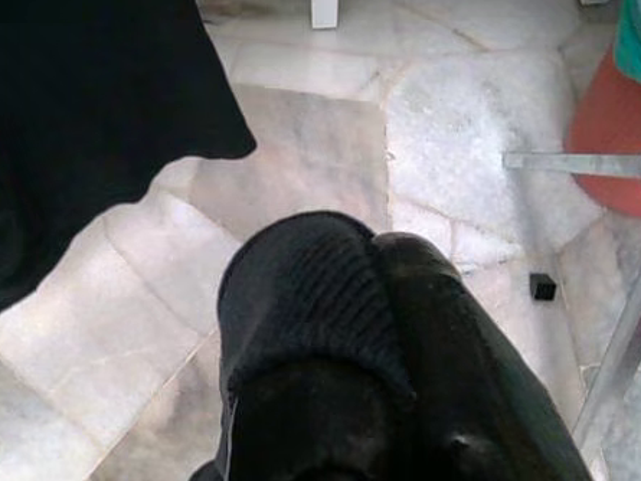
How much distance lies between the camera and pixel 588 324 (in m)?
0.698

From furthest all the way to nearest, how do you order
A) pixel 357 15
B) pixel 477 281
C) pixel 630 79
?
pixel 357 15 → pixel 477 281 → pixel 630 79

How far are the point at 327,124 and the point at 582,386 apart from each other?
0.443m

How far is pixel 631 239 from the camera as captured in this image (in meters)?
0.737

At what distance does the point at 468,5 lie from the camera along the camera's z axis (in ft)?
2.821

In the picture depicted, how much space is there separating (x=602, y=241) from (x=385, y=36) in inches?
15.52

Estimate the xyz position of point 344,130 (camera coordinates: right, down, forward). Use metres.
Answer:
(0.031, -0.145, 0.784)

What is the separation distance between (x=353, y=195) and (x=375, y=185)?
0.101 feet

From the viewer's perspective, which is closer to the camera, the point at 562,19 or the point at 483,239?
the point at 483,239

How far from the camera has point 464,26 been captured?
846 mm

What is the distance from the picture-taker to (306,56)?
0.825m

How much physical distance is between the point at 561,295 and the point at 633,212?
133mm

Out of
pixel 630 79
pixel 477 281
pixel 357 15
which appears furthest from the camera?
pixel 357 15

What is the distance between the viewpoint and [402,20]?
84.8 cm

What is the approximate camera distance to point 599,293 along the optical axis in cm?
71.2

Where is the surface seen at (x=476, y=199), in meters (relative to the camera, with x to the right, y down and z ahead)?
(0.193, -0.050, 0.750)

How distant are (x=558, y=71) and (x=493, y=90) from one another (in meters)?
0.093

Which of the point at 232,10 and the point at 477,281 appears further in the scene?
the point at 232,10

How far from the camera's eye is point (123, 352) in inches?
26.76

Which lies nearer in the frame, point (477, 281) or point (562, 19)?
point (477, 281)

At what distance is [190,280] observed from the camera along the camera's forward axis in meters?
0.712

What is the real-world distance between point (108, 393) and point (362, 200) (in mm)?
392

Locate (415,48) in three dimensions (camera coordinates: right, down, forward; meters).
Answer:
(0.129, -0.265, 0.831)
